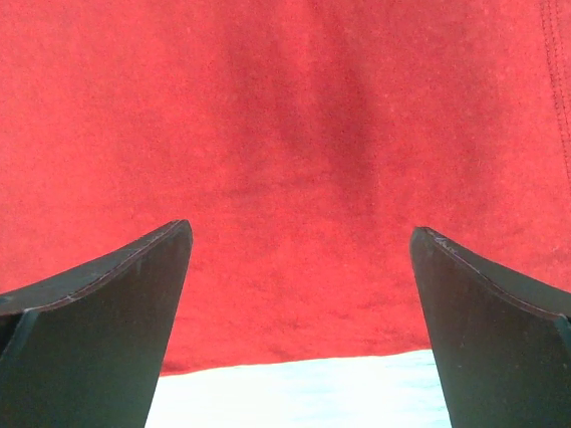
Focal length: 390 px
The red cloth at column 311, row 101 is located 10.0 centimetres from the end effector's fingertips.
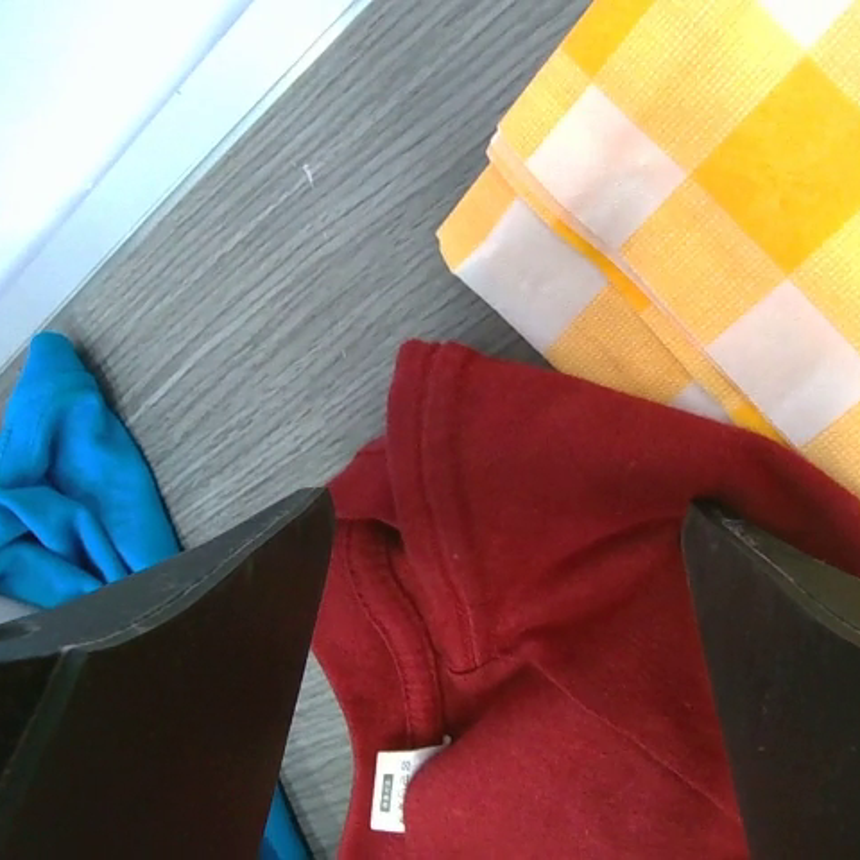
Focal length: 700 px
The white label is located 8.4 centimetres from the end effector's fingertips.
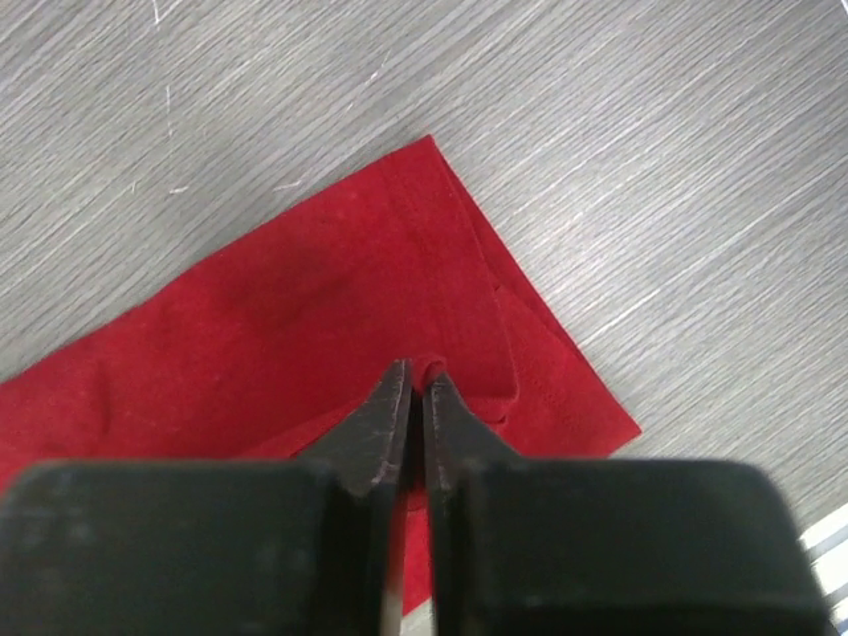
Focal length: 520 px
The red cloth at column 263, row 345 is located 11.0 centimetres from the end effector's fingertips.
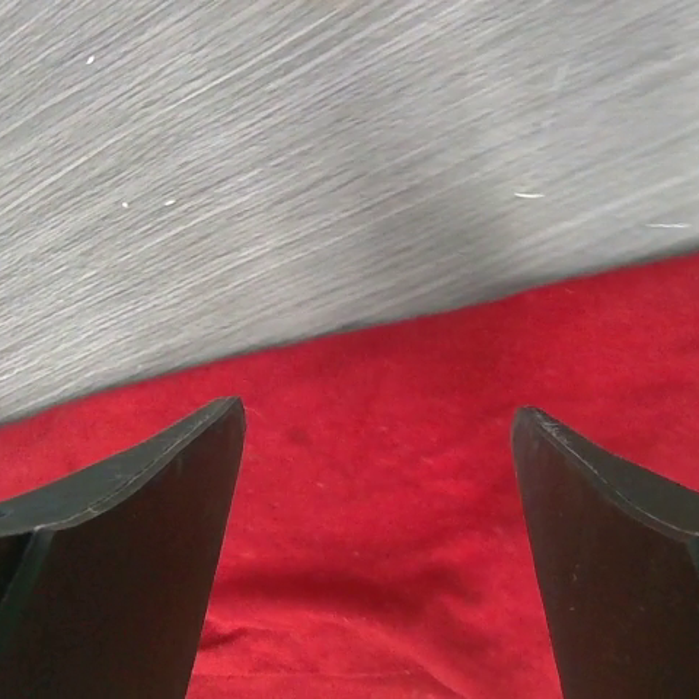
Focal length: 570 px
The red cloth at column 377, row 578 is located 11.8 centimetres from the end effector's fingertips.
